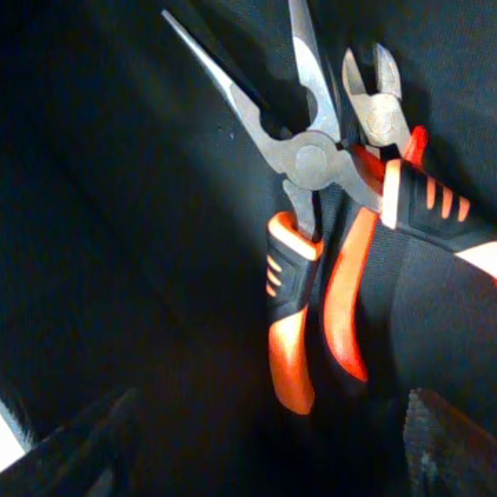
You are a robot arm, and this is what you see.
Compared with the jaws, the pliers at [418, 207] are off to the right.
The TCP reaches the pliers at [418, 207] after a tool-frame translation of 3.6 cm to the right, 3.4 cm up and 3.4 cm forward.
